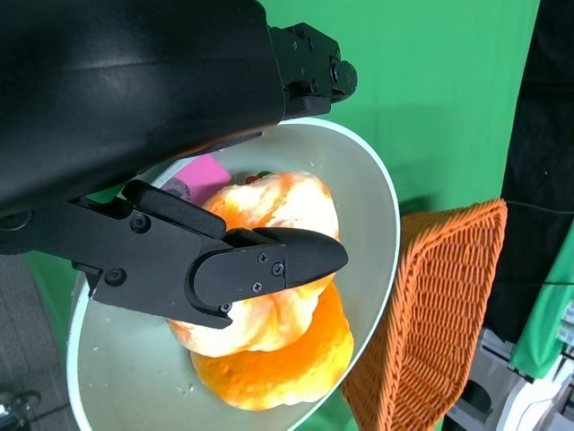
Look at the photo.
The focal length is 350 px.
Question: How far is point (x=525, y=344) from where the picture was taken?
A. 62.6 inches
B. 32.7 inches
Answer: B

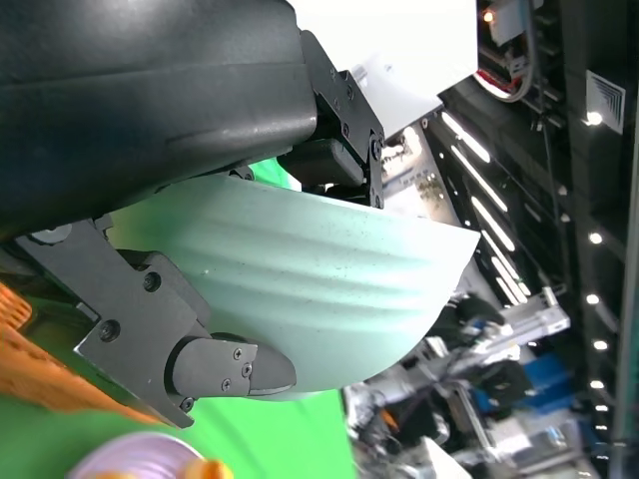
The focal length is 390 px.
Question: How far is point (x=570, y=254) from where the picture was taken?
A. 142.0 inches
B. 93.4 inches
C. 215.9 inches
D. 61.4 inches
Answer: C

